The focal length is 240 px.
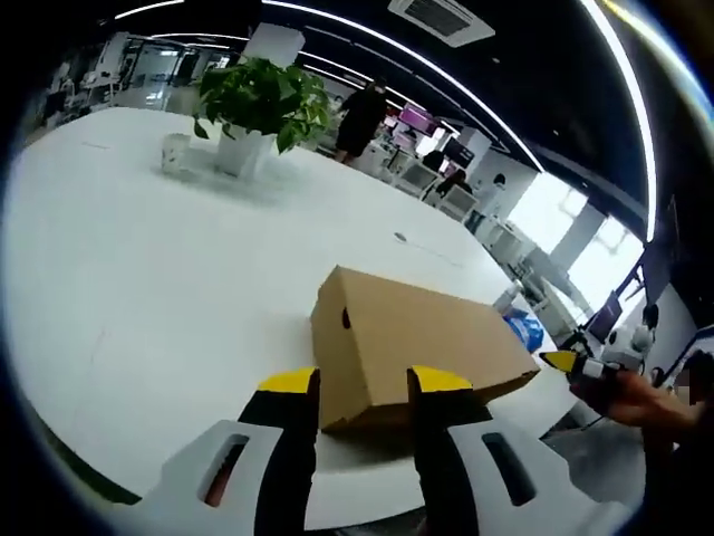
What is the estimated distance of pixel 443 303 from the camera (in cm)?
28.0

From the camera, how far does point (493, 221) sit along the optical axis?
3.844 m

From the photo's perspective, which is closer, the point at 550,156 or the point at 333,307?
the point at 333,307

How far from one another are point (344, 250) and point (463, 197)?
3.115 meters

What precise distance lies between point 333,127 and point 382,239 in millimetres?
2748

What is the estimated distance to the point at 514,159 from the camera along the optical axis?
204.21 inches

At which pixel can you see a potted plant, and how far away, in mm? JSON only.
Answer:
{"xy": [259, 106], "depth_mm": 352}

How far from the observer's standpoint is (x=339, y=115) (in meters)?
2.533

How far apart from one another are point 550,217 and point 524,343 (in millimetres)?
5353

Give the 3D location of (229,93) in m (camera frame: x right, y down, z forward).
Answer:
(-0.264, -0.333, 0.305)

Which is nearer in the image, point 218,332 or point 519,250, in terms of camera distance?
point 218,332

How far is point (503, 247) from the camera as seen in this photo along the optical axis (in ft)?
13.740

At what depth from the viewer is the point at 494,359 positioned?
0.231m

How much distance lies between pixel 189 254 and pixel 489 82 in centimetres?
490.2

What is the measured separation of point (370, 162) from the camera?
299.5 centimetres

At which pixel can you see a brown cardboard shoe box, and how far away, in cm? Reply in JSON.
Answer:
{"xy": [414, 350], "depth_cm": 19.0}

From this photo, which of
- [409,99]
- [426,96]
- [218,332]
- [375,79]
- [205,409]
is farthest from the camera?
[409,99]

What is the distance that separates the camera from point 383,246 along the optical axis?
55.8 centimetres

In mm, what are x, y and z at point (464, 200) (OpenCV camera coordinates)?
(1414, -930, 3077)

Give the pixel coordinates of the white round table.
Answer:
(145, 280)
